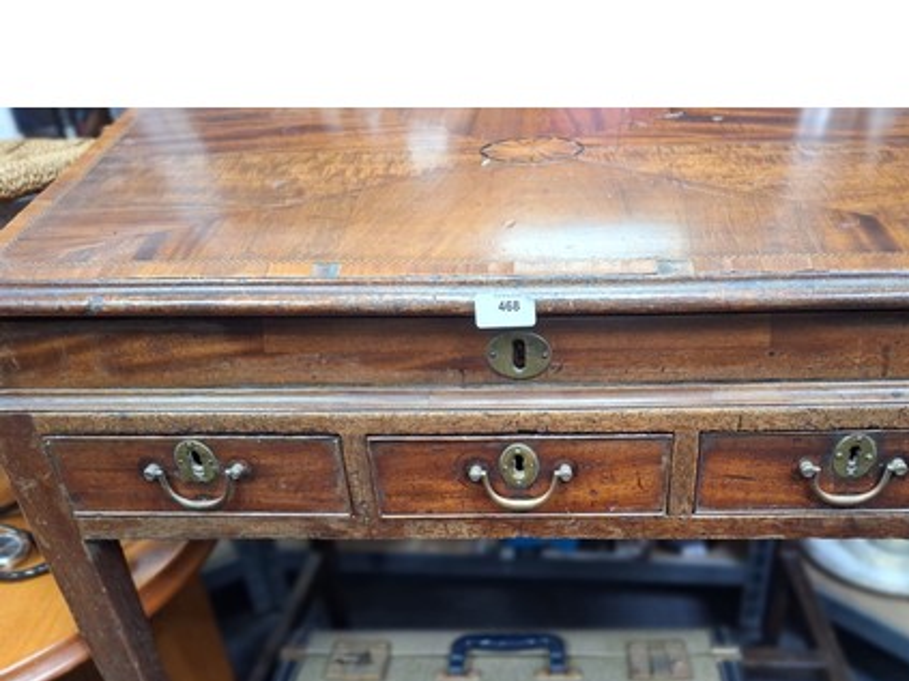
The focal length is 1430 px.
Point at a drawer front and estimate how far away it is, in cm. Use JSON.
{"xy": [877, 469], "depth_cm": 116.8}
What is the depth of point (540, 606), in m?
2.06
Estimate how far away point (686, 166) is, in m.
1.23
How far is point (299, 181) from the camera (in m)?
1.23
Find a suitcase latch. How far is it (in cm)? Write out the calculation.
Location: (357, 660)
Edge pixels: (325, 667), (390, 656)
Apparent size = √((390 - 325)² + (667 - 656)²) = 66 px
Physical size ≈ 6.9 cm
Distance = focal length · physical size / apparent size = 1430 · 6.9 / 66 = 149.5 cm
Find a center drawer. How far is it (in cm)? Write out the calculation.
Location: (521, 475)
Edge pixels: (374, 475), (667, 475)
Apparent size = 667 - 374 = 293 px
Physical size ≈ 24.1 cm
Distance = focal length · physical size / apparent size = 1430 · 24.1 / 293 = 117.6 cm
